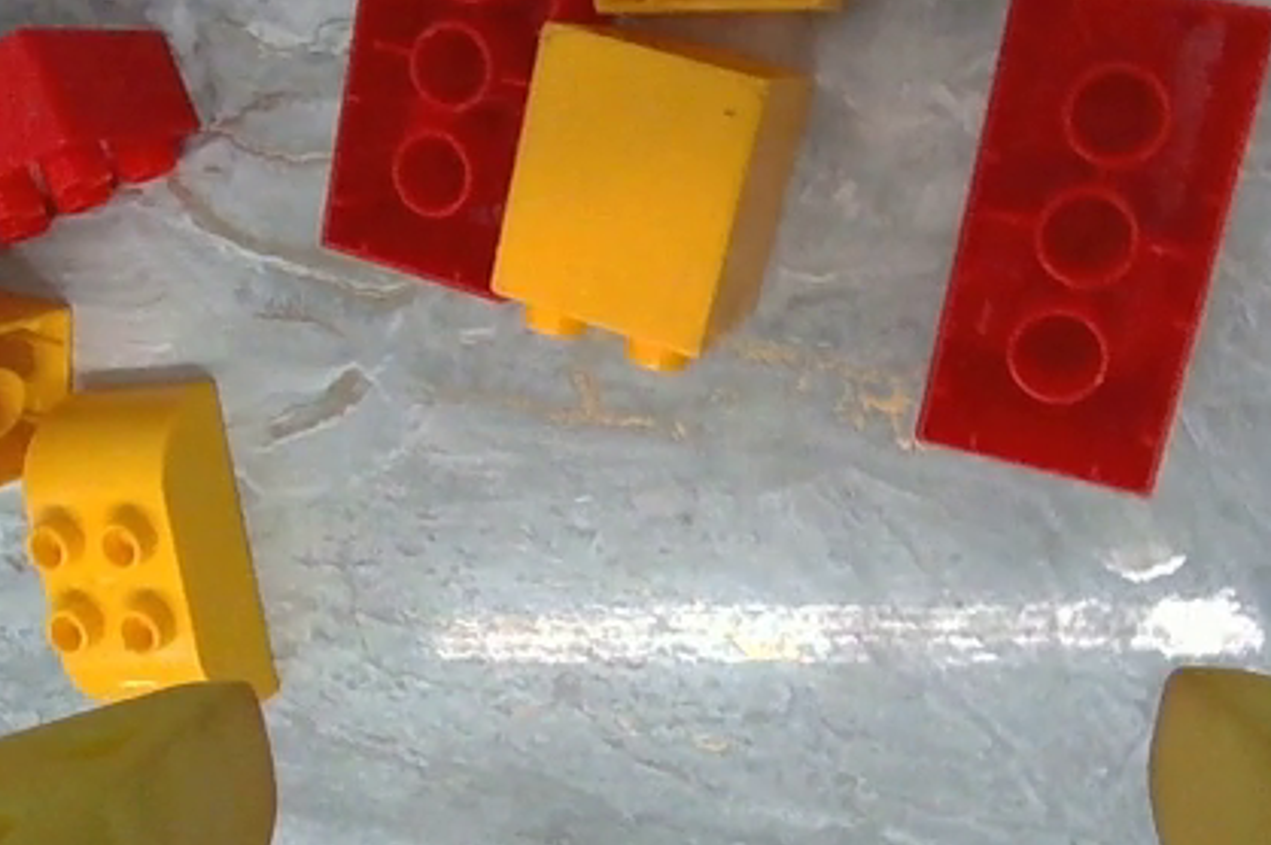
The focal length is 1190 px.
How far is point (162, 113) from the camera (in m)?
0.20
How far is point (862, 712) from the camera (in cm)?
19.7
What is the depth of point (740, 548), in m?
0.20
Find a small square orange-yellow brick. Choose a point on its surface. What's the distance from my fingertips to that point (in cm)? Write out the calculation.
Where the fingertips would meet: at (713, 736), depth ≈ 9.3 cm
Small square orange-yellow brick: at (658, 147), depth ≈ 15.6 cm
Forward = object depth − fingertip depth = 15.6 − 9.3 = 6.3 cm
Right of the fingertips ≈ -0.7 cm
Down from the fingertips ≈ -5.4 cm
Total distance = √(forward² + right² + down²) = √(6.3² + (-0.7)² + (-5.4)²) = 8.3 cm
